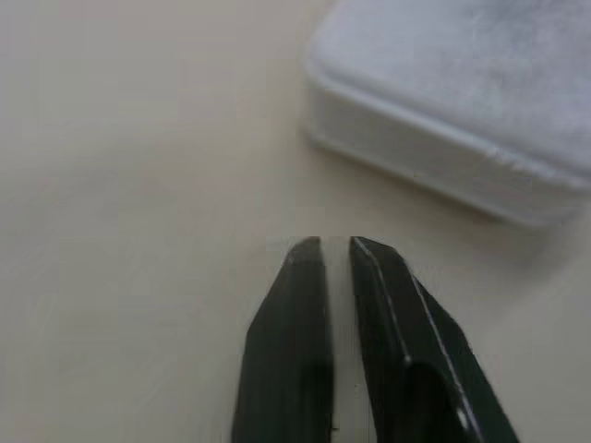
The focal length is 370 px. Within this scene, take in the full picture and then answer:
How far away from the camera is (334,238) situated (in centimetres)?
9.6

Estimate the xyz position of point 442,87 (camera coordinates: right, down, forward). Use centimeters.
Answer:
(3.7, -3.4, 9.0)

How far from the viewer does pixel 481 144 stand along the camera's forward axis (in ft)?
0.29

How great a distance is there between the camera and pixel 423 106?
0.09 m

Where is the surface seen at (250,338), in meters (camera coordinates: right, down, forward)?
(-0.008, 0.021, 0.065)

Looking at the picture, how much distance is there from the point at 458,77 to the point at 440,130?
0.01 m

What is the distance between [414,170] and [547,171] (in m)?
0.03

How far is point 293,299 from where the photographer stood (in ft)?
0.22

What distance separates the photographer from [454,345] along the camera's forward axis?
6.1cm

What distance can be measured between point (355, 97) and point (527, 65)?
4.3 centimetres

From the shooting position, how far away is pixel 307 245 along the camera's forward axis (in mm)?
86

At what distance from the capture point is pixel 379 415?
6.8cm

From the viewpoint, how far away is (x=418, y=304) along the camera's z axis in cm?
6.6

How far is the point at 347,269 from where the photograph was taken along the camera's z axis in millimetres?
90

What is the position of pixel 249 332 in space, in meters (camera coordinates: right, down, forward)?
(-0.008, 0.020, 0.067)
